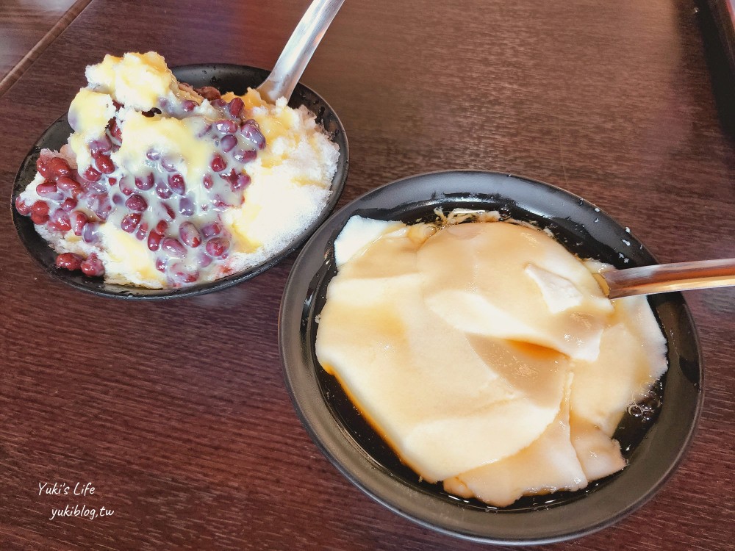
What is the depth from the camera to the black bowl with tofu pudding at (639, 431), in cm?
22.6
